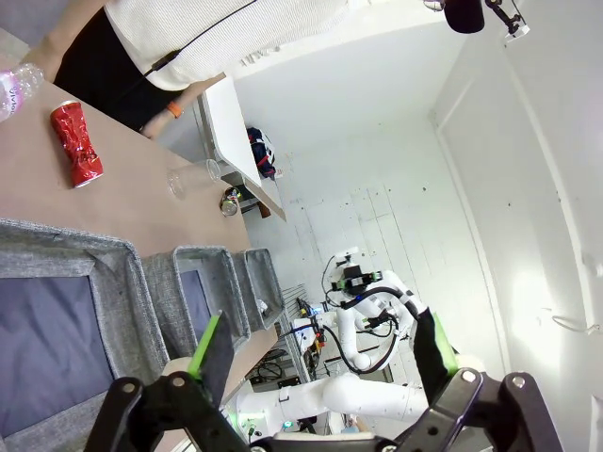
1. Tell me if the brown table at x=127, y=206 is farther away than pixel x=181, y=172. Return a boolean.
false
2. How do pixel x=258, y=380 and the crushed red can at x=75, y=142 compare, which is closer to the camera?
the crushed red can at x=75, y=142
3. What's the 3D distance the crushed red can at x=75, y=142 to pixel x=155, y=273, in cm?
23.4 cm
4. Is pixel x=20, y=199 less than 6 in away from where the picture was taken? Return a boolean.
false
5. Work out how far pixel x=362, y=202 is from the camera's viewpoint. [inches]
143.9 in
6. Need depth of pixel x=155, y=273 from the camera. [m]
0.497 m
